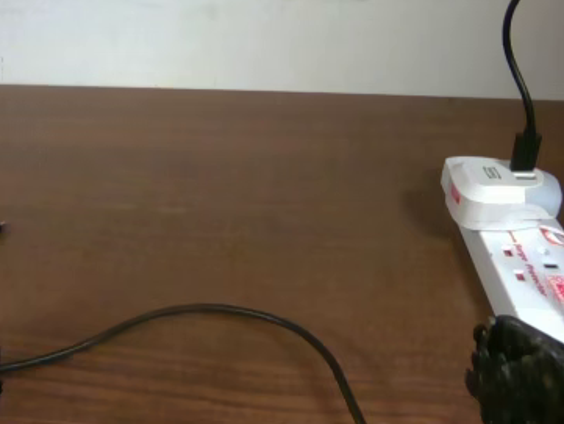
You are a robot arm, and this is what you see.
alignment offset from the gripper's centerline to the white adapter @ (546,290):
18.0 cm right / 13.1 cm down
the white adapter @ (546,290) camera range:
30.2 cm
